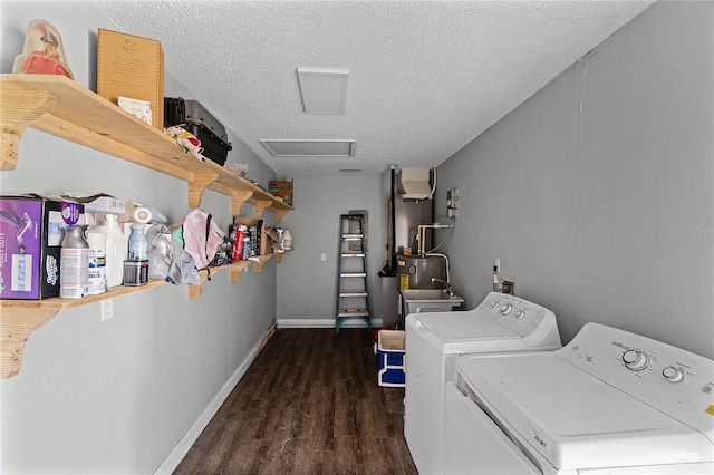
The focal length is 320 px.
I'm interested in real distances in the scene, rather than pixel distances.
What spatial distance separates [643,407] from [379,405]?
1.87 metres

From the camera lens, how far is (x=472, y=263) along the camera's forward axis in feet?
9.37

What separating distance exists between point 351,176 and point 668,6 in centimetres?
356

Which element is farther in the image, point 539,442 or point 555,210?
point 555,210

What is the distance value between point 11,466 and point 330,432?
5.30 feet

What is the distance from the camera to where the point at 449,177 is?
3.52 m

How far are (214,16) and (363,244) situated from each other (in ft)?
11.1

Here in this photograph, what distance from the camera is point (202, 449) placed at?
1.96 metres

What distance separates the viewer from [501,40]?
1411 mm

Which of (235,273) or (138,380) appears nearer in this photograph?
(138,380)

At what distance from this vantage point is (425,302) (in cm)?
296

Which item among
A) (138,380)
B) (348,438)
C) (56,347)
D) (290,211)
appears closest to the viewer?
(56,347)

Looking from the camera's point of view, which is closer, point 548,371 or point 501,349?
point 548,371

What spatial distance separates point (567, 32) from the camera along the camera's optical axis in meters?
1.36

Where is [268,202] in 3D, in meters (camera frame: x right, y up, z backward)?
(-0.92, 0.36, -3.31)

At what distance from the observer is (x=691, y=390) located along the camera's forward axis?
3.06 feet

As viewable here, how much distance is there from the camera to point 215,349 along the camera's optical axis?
7.84 ft

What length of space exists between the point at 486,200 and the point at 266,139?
1957 mm

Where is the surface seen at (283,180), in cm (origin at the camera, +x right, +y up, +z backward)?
(-101, 79, -442)

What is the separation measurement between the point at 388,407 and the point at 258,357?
163 centimetres

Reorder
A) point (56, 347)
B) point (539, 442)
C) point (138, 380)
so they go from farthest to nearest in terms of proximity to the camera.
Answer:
point (138, 380), point (56, 347), point (539, 442)

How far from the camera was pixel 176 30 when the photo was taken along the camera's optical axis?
136cm

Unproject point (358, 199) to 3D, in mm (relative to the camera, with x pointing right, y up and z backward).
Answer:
(23, 540, -4504)
